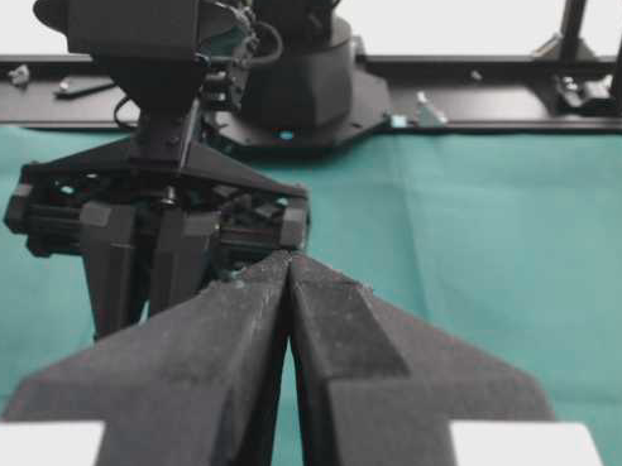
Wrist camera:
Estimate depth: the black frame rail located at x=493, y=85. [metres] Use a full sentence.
From where the picture was taken, the black frame rail located at x=493, y=85 is about 0.796 m away.
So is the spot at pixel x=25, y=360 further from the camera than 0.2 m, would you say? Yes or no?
yes
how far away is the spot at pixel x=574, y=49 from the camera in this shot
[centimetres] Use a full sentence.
Along the camera's viewing axis, the spot at pixel x=574, y=49 is 82.6 cm out.
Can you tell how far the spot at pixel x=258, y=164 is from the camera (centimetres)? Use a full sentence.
From the lens, the spot at pixel x=258, y=164 is about 66.7 cm away.
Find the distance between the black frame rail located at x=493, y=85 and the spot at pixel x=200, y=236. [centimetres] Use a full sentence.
The straight-line distance between the black frame rail located at x=493, y=85 and the spot at pixel x=200, y=236 is 55.1 cm.
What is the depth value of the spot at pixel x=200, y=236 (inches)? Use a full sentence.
Measured from the camera, the spot at pixel x=200, y=236 is 12.3 in away.
